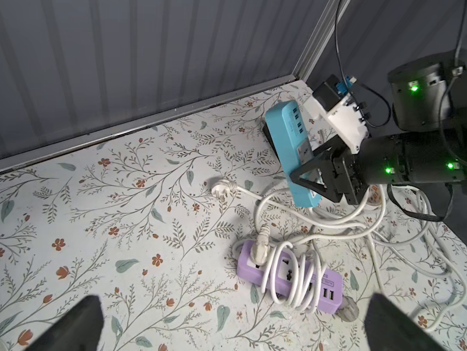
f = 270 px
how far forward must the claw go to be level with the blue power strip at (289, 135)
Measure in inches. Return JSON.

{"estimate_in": 12.0}

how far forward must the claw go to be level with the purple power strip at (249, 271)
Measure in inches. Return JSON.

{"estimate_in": 9.0}

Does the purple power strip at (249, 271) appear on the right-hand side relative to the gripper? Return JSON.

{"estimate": true}

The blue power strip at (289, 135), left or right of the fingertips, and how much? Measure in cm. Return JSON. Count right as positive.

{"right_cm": 8.5}

